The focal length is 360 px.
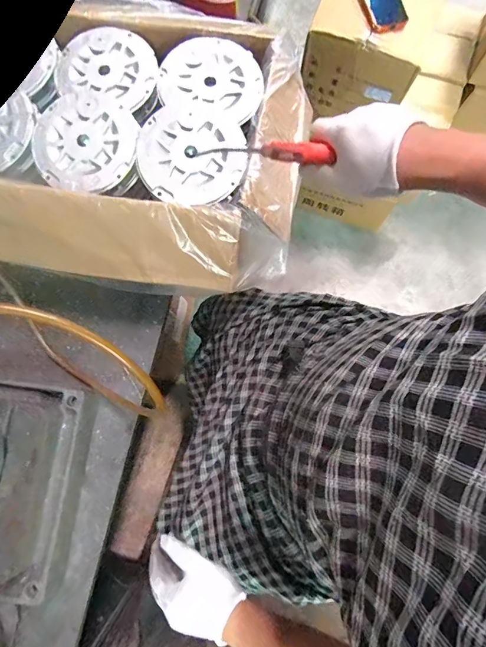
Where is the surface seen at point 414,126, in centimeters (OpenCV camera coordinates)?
(15.9, -18.3, 33.5)

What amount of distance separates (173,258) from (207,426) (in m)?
0.282

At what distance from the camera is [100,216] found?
17.65 inches

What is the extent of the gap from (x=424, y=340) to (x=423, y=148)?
176mm

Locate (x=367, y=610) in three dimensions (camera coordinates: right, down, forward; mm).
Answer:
(81, 186, 234)

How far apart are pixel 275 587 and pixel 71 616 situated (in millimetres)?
317

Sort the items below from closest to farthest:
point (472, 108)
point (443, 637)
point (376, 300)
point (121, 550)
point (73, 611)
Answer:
point (443, 637) < point (73, 611) < point (121, 550) < point (472, 108) < point (376, 300)

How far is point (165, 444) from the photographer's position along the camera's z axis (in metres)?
0.940

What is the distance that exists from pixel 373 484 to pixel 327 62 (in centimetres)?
89.8

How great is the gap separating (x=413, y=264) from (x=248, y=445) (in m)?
1.064

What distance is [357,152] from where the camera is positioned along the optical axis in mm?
343

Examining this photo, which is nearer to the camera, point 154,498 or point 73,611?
point 73,611

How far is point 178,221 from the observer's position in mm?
446

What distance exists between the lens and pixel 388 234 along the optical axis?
1349 mm

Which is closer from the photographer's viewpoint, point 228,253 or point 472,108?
point 228,253

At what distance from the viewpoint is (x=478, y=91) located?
0.978 metres

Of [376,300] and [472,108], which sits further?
[376,300]

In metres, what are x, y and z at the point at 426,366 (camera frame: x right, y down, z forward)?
(0.120, 0.028, 0.238)

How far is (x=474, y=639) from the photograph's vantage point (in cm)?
15.5

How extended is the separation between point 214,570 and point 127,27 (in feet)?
2.328

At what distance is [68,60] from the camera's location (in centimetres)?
48.7

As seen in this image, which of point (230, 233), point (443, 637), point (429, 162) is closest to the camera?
point (443, 637)

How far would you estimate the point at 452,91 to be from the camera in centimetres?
99.6
